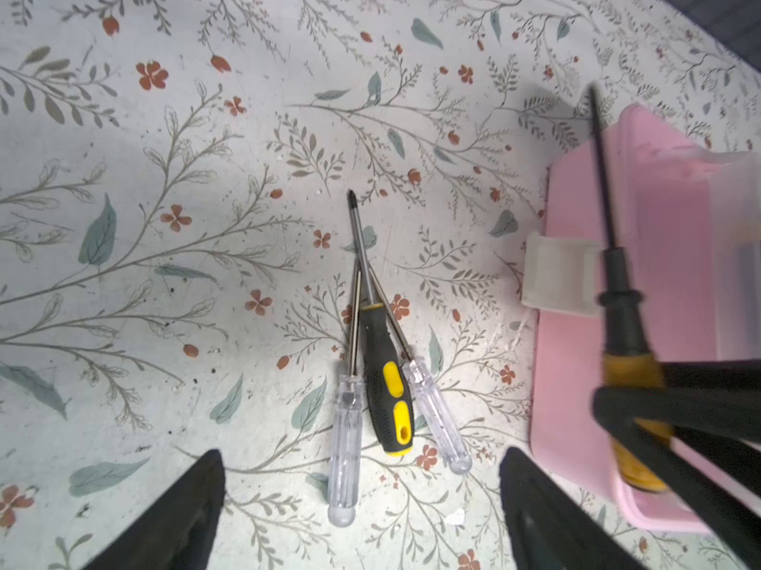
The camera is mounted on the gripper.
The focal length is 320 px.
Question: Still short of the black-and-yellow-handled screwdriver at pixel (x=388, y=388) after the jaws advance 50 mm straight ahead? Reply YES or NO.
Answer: YES

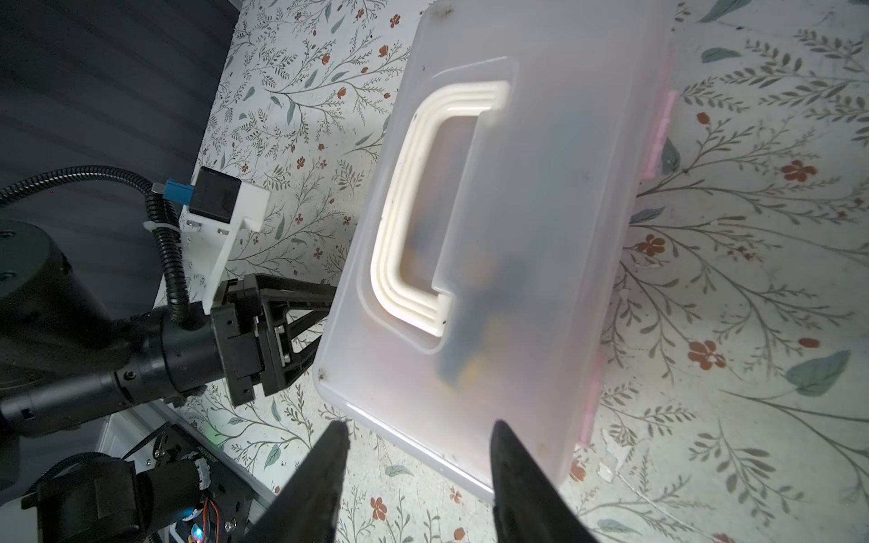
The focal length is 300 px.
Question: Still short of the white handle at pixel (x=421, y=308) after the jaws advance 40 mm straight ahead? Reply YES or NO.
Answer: YES

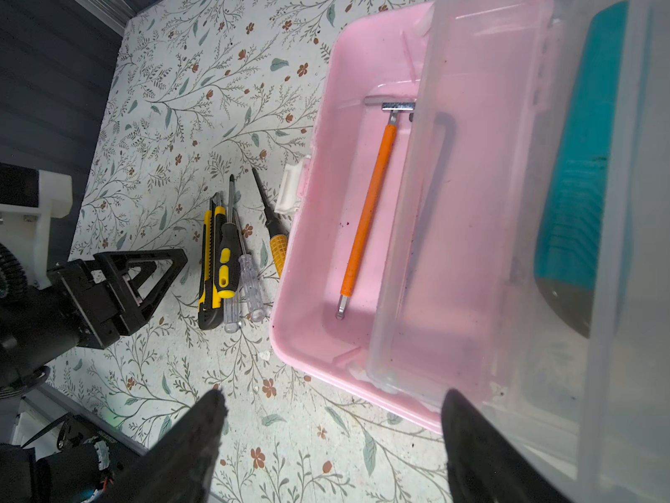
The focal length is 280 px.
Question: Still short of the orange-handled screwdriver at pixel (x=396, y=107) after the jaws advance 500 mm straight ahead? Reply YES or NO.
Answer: NO

